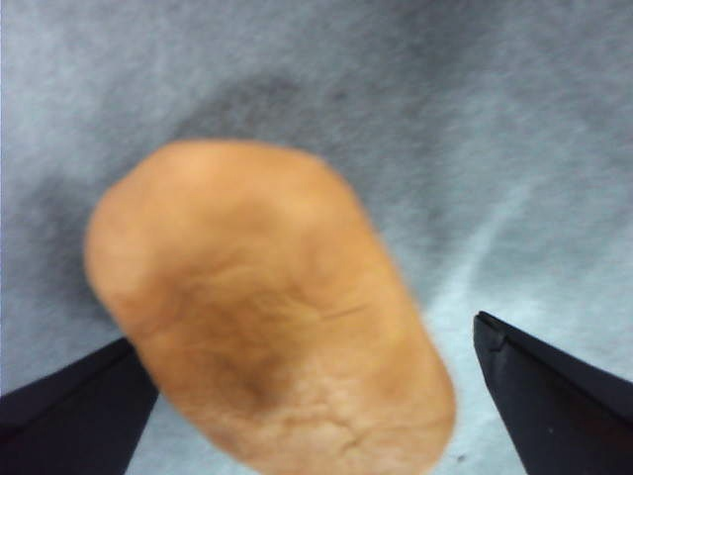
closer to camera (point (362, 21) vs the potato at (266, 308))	the potato at (266, 308)
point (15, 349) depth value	0.137 m
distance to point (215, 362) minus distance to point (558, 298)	-0.076 m
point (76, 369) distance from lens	0.096 m
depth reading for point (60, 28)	0.115 m
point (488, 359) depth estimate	0.123 m
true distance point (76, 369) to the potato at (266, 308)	0.042 m
